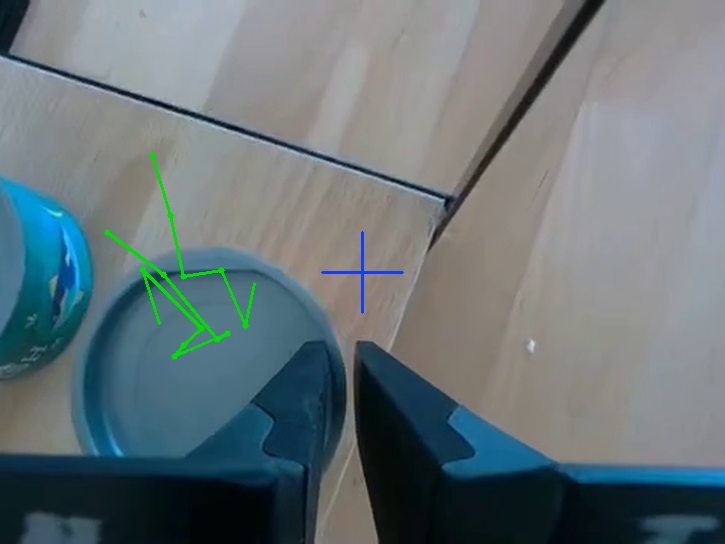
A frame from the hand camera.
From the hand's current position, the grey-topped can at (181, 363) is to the left.
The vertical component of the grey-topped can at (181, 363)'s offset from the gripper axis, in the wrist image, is 10 mm down.
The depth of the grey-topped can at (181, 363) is 130 mm.
